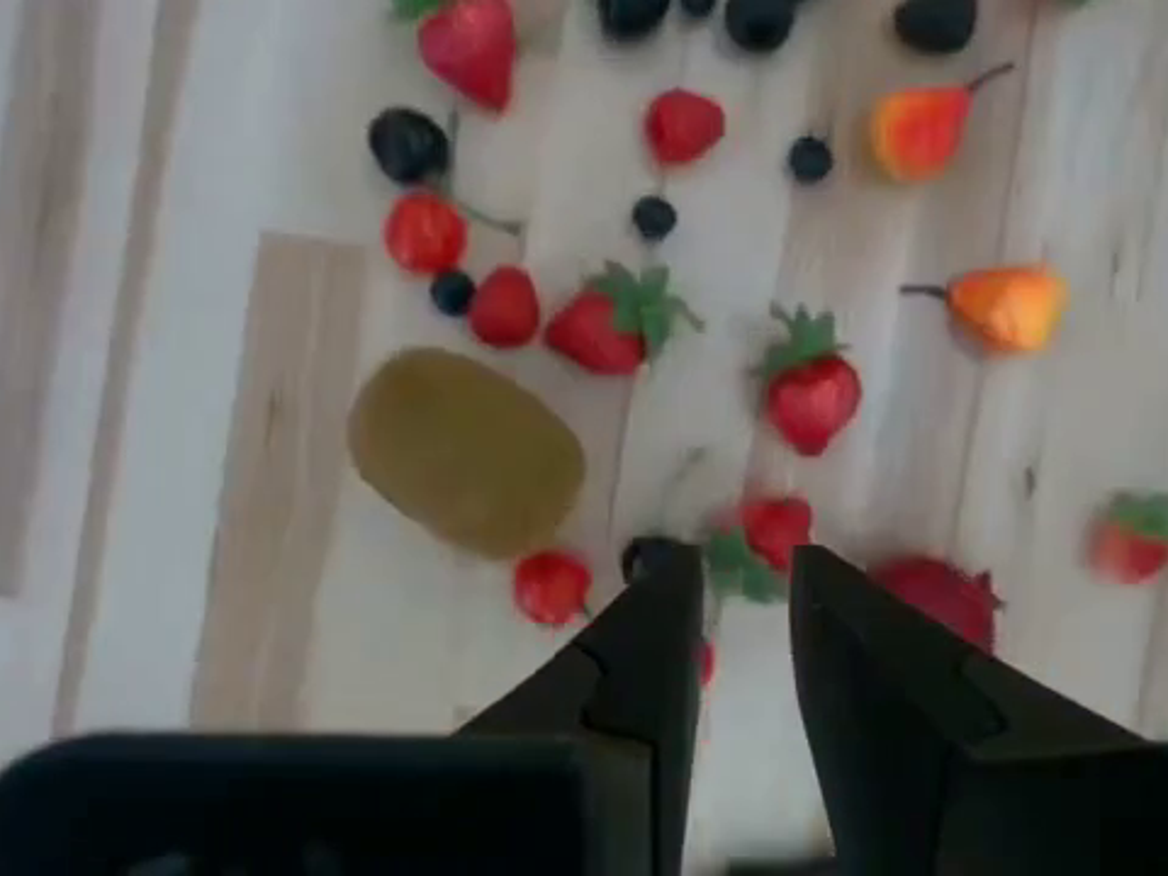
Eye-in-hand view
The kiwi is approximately 0.067 metres in width.
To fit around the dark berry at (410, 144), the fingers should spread 0.022 metres.
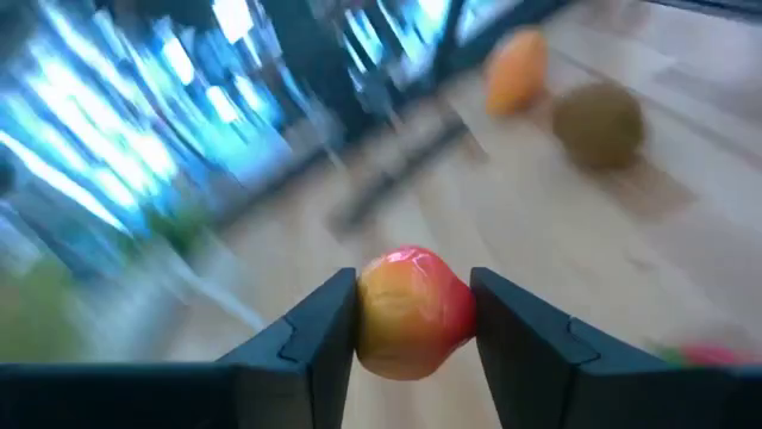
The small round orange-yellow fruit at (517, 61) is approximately 0.060 metres in width.
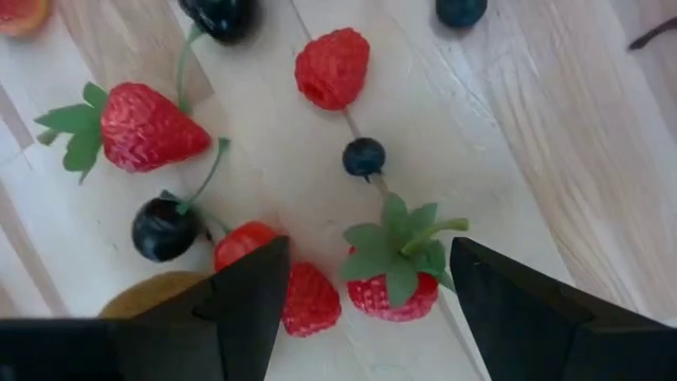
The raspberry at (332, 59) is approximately 0.022 metres in width.
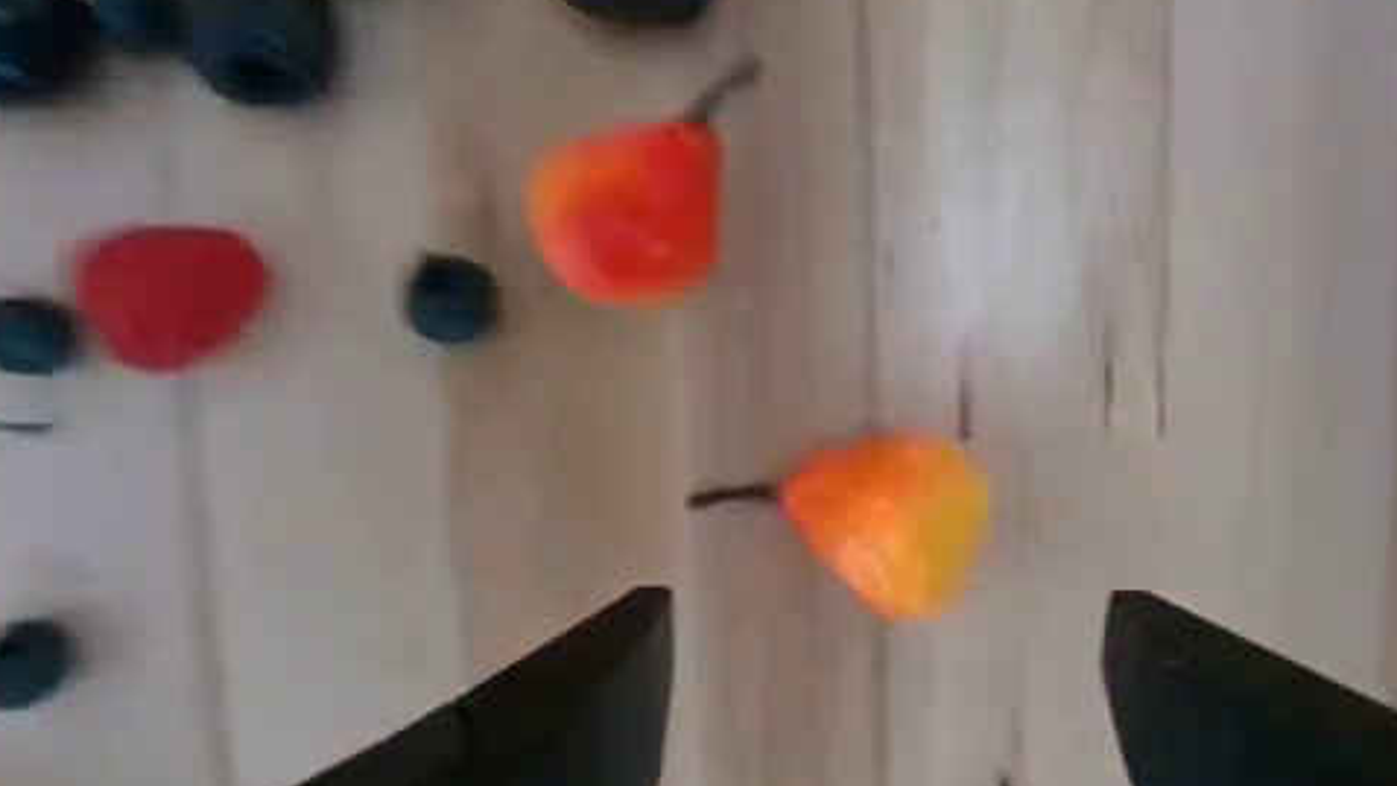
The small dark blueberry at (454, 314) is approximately 0.014 metres in width.
